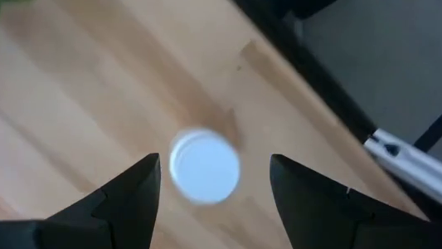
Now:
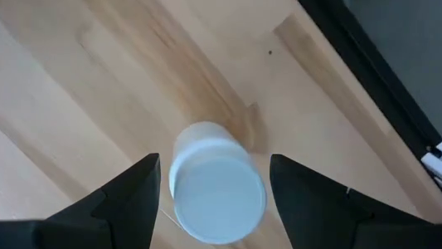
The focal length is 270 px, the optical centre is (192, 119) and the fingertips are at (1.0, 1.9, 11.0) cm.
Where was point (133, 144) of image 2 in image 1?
[136, 148]
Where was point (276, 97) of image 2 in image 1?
[247, 103]
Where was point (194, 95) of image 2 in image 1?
[182, 104]
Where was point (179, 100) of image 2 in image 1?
[171, 108]
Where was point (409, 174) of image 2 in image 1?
[356, 158]
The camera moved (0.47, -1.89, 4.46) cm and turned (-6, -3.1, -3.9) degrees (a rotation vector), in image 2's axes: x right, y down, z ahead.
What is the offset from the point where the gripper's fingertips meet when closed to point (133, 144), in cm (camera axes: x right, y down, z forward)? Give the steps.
Same point in image 1: (136, 148)
Lens distortion: small
Corrected for the turn = (136, 148) rotated by (6, 3.1, 3.9) degrees = (150, 116)
Parallax in y = 116 - 144 = -28 px
Pixels from centre = 116 - 119 = -3 px
Depth = (focal length * move down - pixels from centre * move ahead) / parallax = (270 * (-1.89) - (-3) * 4.46) / (-28) = (-510.3 - (-13.38)) / (-28) = -496.92 / (-28) = 17.7 cm
Right of the camera = (x - centre x) * depth / focal length = (133 - 192) * 17.7 / 270 = -3.9 cm
Down from the camera = (y - centre y) * depth / focal length = (144 - 119) * 17.7 / 270 = 1.6 cm
Offset = (right, down, depth) - fingertips = (-3.9, 1.6, 17.7) - (1.0, 1.9, 11.0) = (-4.9, -0.3, 6.7) cm
Between the fingers? no
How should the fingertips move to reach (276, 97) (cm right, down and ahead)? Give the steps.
Same point in image 1: (247, 103)
Lens distortion: small
Corrected for the turn = (247, 103) rotated by (6, 3.1, 3.9) degrees = (265, 78)
Parallax in y = 78 - 97 = -19 px
Pixels from centre = 78 - 119 = -41 px
Depth = (focal length * move down - pixels from centre * move ahead) / parallax = (270 * (-1.89) - (-41) * 4.46) / (-19) = (-510.3 - (-182.86)) / (-19) = -327.44 / (-19) = 17.2 cm
Right of the camera = (x - centre x) * depth / focal length = (276 - 192) * 17.2 / 270 = 5.4 cm
Down from the camera = (y - centre y) * depth / focal length = (97 - 119) * 17.2 / 270 = -1.4 cm
Offset = (right, down, depth) - fingertips = (5.4, -1.4, 17.2) - (1.0, 1.9, 11.0) = (4.4, -3.3, 6.2) cm
Between the fingers? no
